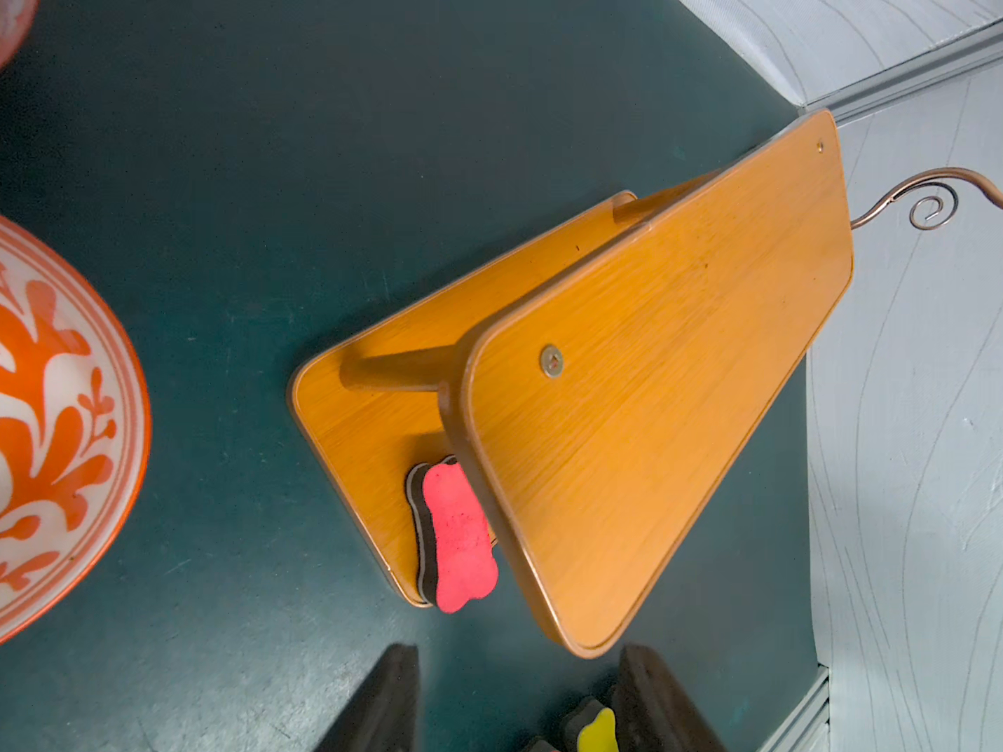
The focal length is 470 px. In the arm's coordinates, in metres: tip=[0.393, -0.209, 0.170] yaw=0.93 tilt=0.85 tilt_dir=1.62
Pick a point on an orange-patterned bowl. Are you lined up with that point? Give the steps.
Orange-patterned bowl: pixel (3, 407)
Spot straight below the gripper: (291, 534)
Gap right in the image ≈ -0.089 m
Gap up in the image ≈ 0.052 m
Image right, in the arm's axes = (cos(yaw), sin(yaw)) = (cos(0.93), sin(0.93)) = (0.598, 0.802)
Image up, in the arm's axes = (-sin(yaw), cos(yaw)) = (-0.802, 0.598)
Move = gap right × image right + gap up × image up = -0.089 × (0.598, 0.802) + 0.052 × (-0.802, 0.598) = (-0.095, -0.040) m
New position = tip + move = (0.393, -0.209) + (-0.095, -0.040) = (0.298, -0.249) m
Distance to move = √((-0.095)² + (-0.040)²) = 0.103 m
Lined up (within 0.02 m)? 0.103 ≥ 0.02, so no
